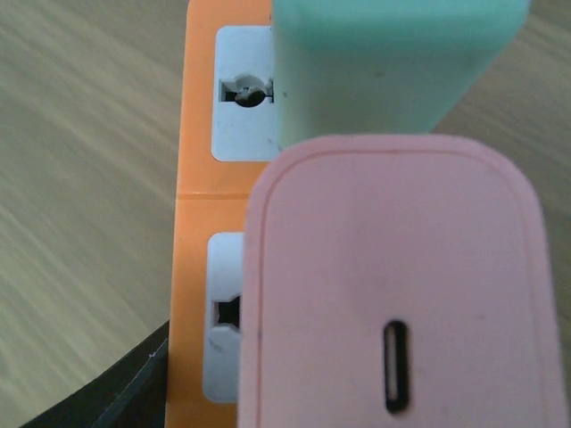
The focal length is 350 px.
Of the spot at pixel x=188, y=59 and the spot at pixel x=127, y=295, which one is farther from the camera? the spot at pixel x=127, y=295
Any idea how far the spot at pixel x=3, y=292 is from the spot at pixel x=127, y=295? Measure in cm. 5.0 centimetres
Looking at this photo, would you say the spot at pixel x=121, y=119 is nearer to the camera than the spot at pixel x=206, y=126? no
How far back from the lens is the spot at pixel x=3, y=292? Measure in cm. 12.6 centimetres
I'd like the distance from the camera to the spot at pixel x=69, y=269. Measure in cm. 12.3 centimetres
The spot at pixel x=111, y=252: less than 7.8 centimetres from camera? no
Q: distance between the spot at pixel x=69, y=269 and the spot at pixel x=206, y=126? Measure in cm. 7.7 centimetres
